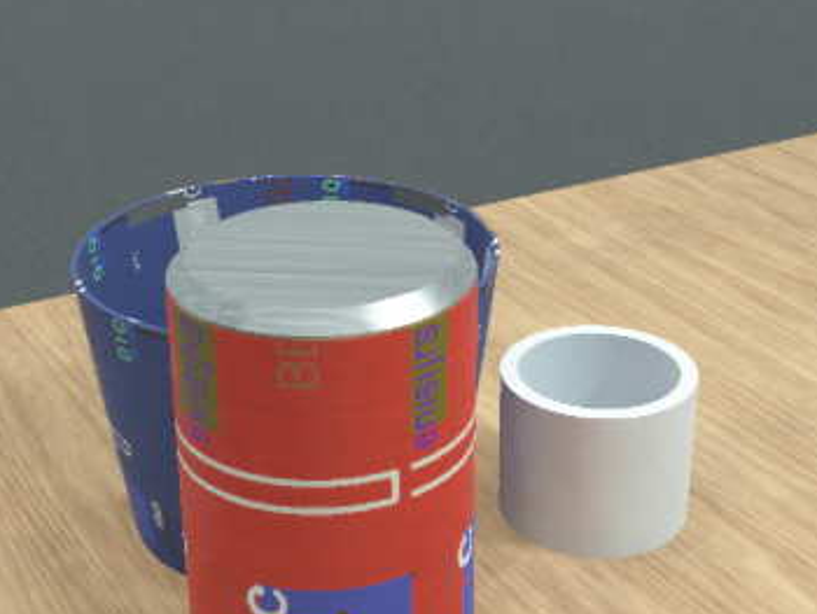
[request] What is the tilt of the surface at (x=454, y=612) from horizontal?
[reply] 90 deg
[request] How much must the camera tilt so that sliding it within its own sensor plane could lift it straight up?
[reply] 25 deg
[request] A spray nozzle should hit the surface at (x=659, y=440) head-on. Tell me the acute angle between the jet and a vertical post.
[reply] 90 deg
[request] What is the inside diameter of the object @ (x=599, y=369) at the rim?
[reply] 1.9 inches
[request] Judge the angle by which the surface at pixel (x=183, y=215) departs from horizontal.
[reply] 83 deg
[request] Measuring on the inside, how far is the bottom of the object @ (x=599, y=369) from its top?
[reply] 1.6 inches
